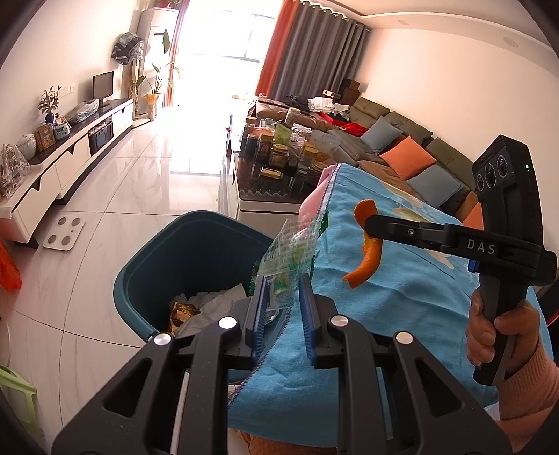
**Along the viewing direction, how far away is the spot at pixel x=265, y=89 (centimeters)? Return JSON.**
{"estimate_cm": 295.4}

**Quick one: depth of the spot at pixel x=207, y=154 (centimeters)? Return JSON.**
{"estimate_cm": 188.2}

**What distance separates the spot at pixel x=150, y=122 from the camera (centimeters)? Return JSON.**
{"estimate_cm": 224.4}

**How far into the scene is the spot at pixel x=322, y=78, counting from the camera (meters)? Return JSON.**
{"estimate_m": 2.962}

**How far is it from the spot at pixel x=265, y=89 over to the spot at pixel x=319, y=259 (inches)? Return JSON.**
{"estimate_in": 139.4}

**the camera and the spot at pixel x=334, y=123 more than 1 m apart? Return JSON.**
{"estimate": true}

